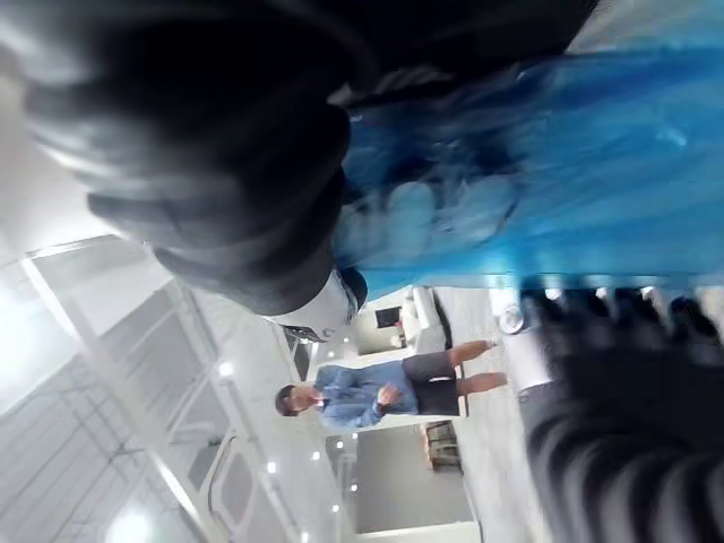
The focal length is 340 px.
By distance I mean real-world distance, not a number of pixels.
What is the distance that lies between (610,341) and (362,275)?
0.506 feet

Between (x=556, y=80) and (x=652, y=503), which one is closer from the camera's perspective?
(x=556, y=80)

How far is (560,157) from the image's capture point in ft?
0.399

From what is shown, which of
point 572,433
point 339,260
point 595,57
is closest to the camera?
point 595,57

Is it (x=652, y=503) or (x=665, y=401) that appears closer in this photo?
(x=652, y=503)

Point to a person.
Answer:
[362, 396]

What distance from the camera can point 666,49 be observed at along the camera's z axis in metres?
0.068

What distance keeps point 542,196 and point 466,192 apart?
0.175 ft

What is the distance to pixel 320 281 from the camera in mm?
91

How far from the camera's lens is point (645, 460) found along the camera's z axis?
11.8 cm

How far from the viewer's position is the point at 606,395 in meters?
0.169

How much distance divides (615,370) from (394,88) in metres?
0.182

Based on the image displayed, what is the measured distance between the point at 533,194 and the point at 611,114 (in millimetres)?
35

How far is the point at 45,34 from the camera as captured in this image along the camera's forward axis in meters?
0.036

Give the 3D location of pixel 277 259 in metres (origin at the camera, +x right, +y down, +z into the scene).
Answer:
(-0.015, -0.005, 0.071)

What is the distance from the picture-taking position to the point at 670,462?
11.3 cm

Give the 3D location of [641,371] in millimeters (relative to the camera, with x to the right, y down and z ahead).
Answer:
(149, 46, 174)

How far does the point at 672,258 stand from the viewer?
152 mm
